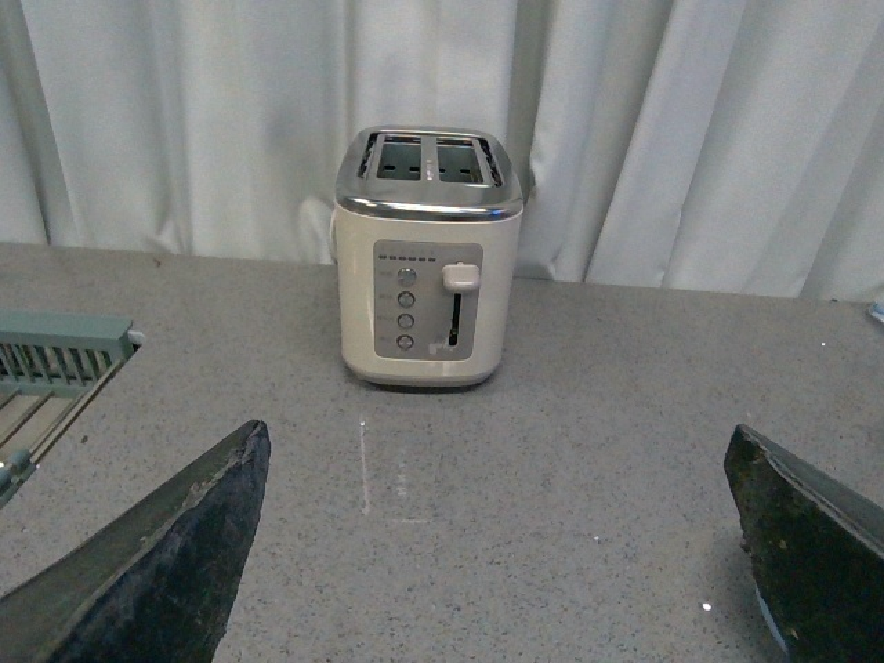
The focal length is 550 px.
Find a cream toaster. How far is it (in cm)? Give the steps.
Pixel: (444, 265)
Endpoints: (336, 250), (514, 263)
Size in pixels = sqrt((514 - 336)^2 + (263 - 250)^2) = 178 px
Real size: about 14.4 cm
Distance from the camera = focal length * real size / size in pixels = 550 * 14.4 / 178 = 44.5 cm
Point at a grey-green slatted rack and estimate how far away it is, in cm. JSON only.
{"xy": [60, 358], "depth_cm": 57.8}
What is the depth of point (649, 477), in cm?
43.9
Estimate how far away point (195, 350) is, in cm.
55.5
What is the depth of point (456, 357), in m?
0.479
